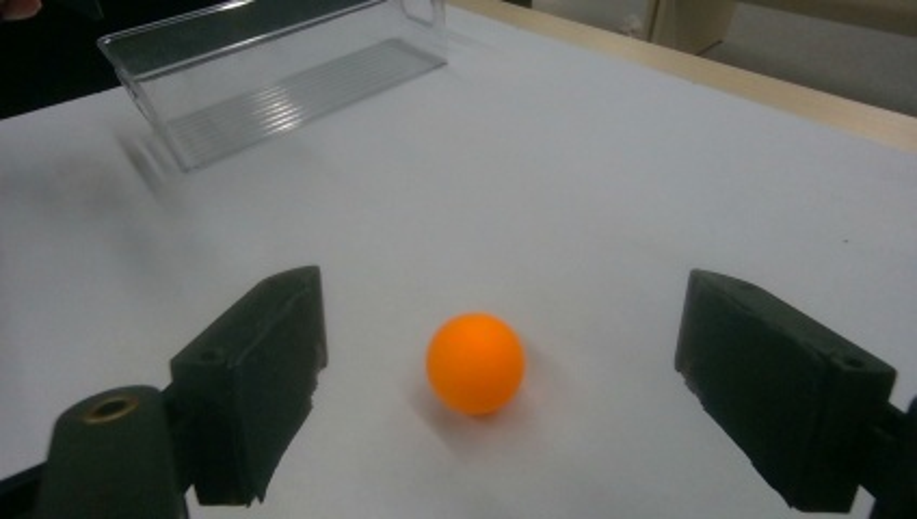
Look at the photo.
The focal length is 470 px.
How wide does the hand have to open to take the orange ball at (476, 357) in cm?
Roughly 3.8 centimetres.
